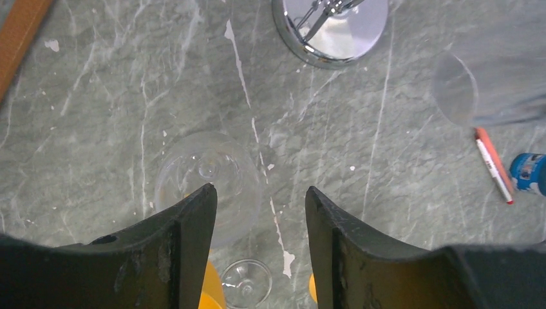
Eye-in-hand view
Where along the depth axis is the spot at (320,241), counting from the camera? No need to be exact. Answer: 10 cm
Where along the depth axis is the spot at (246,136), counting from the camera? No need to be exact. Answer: 33 cm
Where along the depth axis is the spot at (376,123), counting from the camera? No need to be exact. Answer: 37 cm
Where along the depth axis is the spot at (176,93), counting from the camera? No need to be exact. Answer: 31 cm
